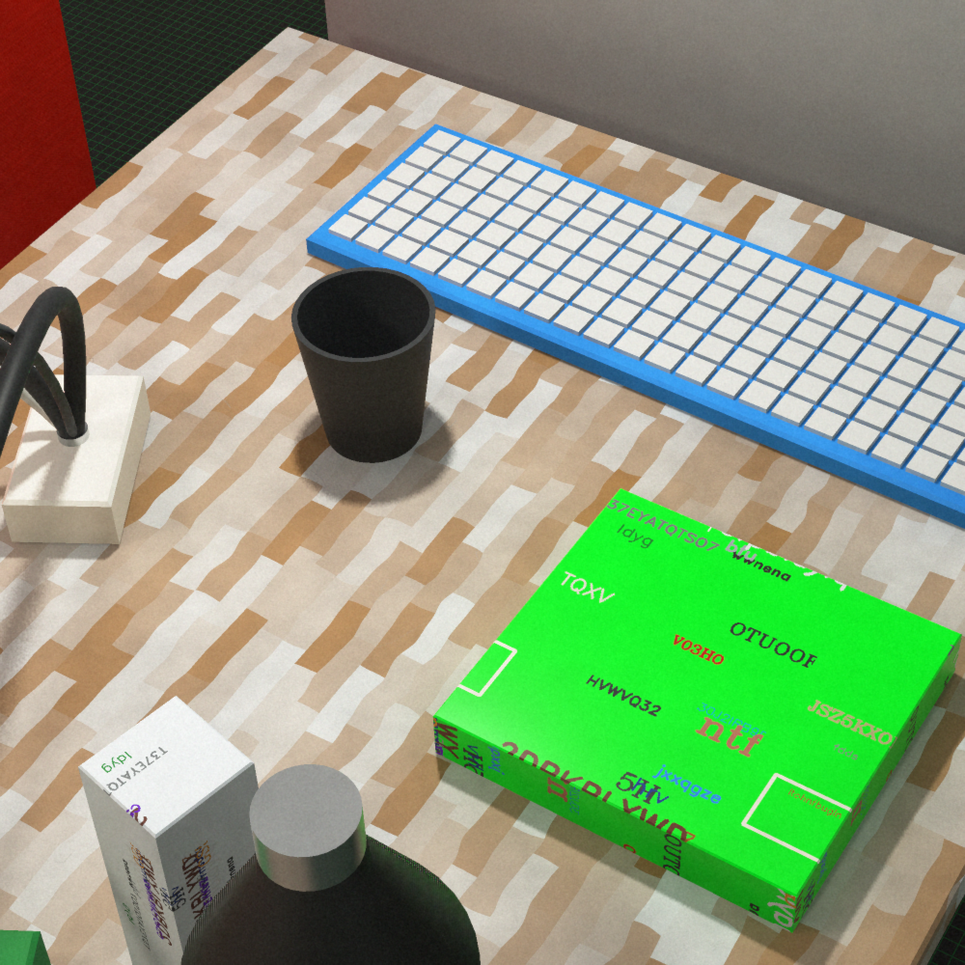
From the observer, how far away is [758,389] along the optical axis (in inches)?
43.07

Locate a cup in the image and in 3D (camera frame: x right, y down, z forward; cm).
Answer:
[370,389], at (-5.6, -4.6, 104.0)

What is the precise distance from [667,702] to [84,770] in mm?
313

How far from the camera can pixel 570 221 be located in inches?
47.10

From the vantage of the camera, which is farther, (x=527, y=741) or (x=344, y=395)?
(x=344, y=395)

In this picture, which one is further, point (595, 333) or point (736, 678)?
point (595, 333)

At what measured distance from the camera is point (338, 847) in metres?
0.55

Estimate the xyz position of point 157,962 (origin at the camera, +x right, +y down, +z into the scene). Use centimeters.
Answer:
(-12.0, 17.7, 77.4)

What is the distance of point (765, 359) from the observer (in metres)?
1.11

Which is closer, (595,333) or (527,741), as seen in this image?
(527,741)

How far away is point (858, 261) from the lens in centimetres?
119.0

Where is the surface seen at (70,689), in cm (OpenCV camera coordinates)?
(-19.4, 9.7, 98.8)

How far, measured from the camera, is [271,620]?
101.5 centimetres

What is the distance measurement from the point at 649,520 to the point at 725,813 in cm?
17.4

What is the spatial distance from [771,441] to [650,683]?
7.55 inches

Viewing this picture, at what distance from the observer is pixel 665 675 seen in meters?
0.95

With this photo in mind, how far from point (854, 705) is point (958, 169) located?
42.5cm

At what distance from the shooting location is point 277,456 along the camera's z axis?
3.587ft
